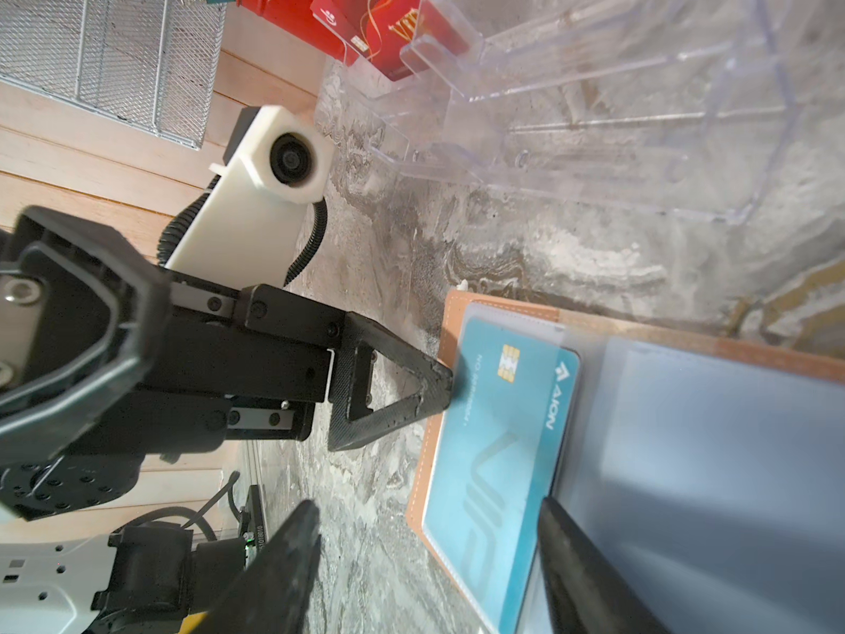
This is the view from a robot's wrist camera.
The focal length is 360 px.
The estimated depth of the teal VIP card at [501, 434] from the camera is 0.13 m.
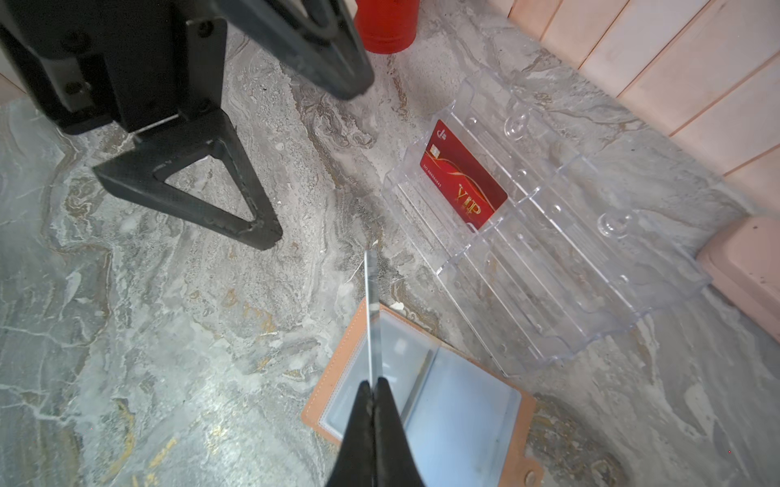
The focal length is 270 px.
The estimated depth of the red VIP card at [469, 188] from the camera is 0.24 m.
